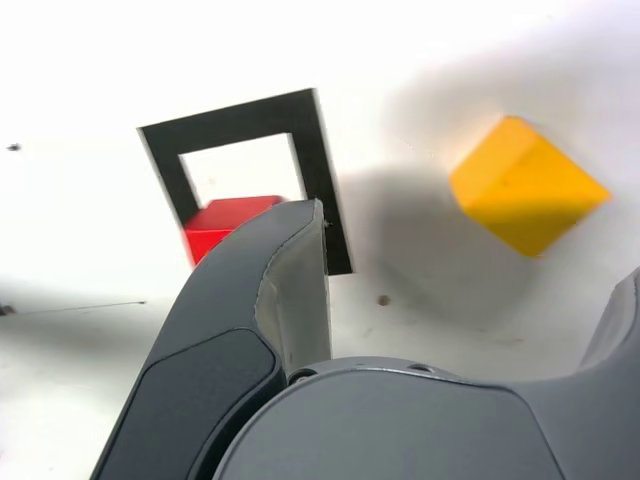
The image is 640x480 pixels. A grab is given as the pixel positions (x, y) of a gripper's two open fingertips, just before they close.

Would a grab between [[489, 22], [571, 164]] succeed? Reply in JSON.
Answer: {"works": false, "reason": "finger_hits_object"}

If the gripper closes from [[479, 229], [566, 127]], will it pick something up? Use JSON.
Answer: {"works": true}

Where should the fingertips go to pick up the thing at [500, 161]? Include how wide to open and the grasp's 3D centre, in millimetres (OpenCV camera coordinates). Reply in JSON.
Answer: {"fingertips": [[471, 233], [569, 113]], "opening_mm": 67, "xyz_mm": [93, -29, 182]}

